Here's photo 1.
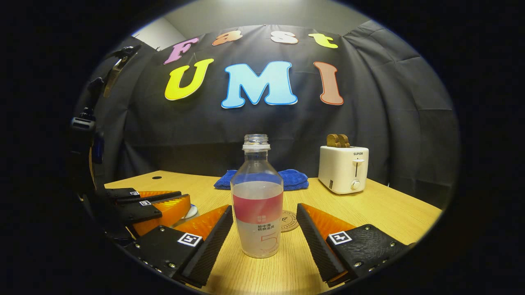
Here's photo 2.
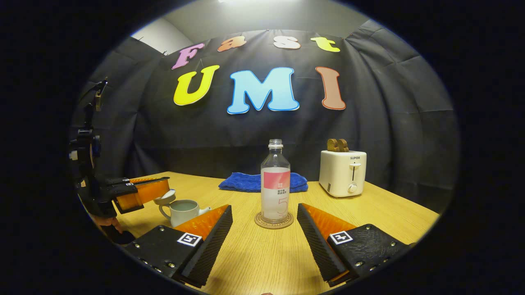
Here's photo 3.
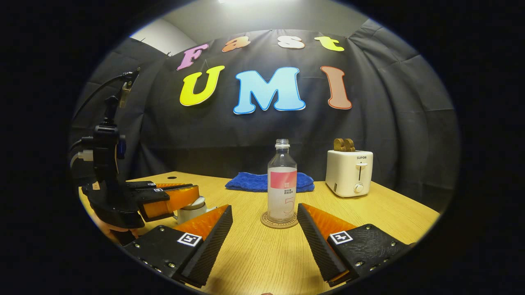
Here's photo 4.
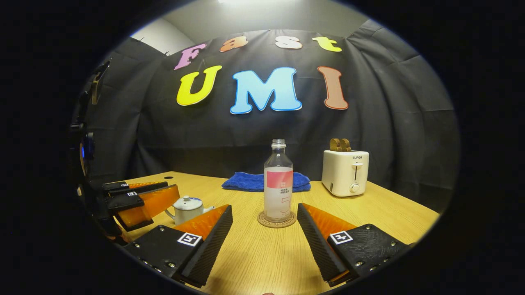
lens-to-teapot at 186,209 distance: 0.176 m.
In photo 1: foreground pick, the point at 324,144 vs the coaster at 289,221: The coaster at 289,221.
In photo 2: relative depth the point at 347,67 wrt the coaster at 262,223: 0.286 m.
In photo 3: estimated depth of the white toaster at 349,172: 0.330 m.
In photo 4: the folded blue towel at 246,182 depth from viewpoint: 0.514 m.
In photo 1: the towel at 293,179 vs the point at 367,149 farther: The towel at 293,179.
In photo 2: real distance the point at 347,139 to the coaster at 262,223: 0.591 m.
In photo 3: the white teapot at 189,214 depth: 0.185 m.
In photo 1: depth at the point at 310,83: 0.548 m.
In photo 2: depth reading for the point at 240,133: 0.618 m.
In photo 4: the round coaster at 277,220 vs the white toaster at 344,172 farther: The white toaster.
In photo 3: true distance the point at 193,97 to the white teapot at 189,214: 0.721 m.
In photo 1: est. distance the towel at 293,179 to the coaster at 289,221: 0.238 m.
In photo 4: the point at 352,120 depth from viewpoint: 0.552 m.
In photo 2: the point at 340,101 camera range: 0.561 m.
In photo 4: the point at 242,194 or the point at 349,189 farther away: The point at 242,194.
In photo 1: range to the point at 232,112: 0.567 m.
